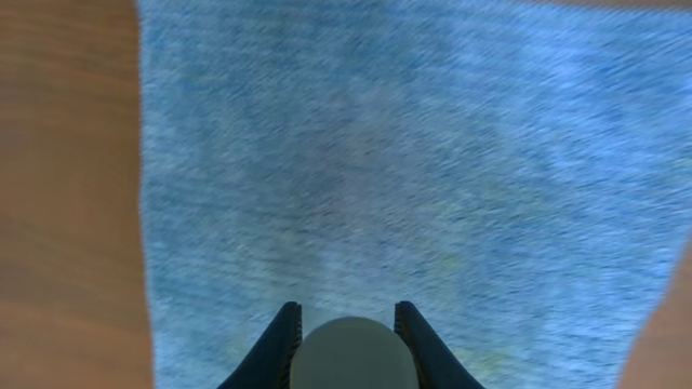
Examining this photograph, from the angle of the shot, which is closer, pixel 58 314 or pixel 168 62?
pixel 168 62

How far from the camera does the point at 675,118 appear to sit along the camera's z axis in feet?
0.52

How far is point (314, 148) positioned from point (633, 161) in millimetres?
157

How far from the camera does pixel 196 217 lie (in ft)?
0.69

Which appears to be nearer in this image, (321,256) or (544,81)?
(544,81)

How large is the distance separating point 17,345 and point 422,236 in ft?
1.03

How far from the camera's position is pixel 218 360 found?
0.785ft

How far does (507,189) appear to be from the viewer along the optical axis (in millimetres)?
180

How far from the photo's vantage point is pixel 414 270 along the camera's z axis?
200mm

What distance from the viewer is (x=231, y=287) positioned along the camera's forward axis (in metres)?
0.22

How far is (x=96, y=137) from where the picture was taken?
208mm

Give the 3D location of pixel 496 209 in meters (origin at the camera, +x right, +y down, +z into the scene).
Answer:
(0.083, 0.007, 0.183)

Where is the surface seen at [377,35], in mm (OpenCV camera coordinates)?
(19, -78, 169)

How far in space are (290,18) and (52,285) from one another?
0.24 m

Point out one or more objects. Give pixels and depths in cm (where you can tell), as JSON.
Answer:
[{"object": "white pipette", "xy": [351, 357]}, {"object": "blue square cloth", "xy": [411, 162], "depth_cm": 18.3}]

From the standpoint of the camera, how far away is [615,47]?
155 mm

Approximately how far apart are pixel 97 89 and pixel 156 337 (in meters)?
0.17
